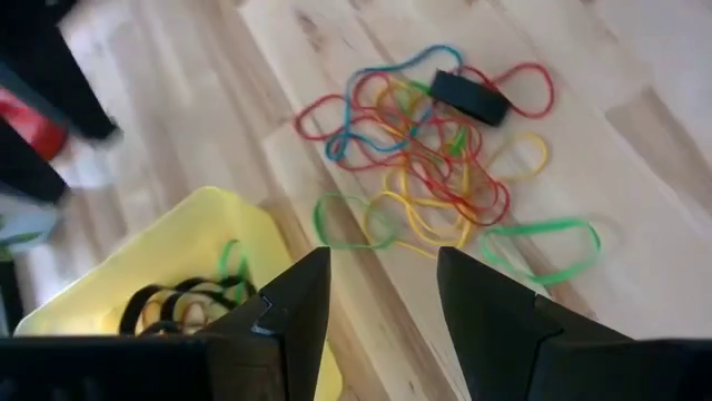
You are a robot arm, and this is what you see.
how far left-right is the yellow bin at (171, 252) relative to the hand
A) left 0.18 metres B) right 0.18 metres
A) left 0.18 metres

How much further along its pointing direction must the tool tip go to reach the level of the yellow bin?
A) 0.20 metres B) 0.38 metres C) 0.74 metres
A) 0.20 metres

Sideways, where's the plant compared to the fingertips?
A) left 0.35 metres B) right 0.35 metres
A) left 0.35 metres

How far forward must the end effector still travel before its fingertips draw level with the plant?
A) 0.23 metres B) 0.47 metres C) 0.11 metres
A) 0.23 metres

